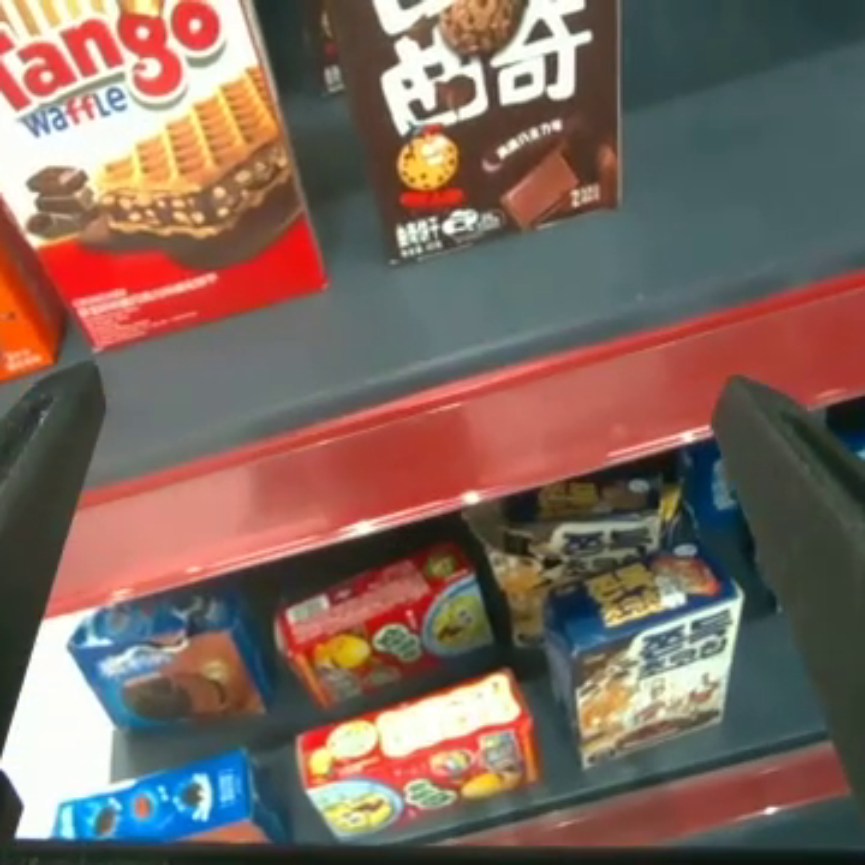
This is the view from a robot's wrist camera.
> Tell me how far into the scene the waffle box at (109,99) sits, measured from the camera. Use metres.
0.250 metres
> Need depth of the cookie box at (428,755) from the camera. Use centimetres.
51.0 centimetres
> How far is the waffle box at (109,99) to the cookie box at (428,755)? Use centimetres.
42.1 centimetres
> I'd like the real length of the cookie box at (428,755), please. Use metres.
0.150 metres
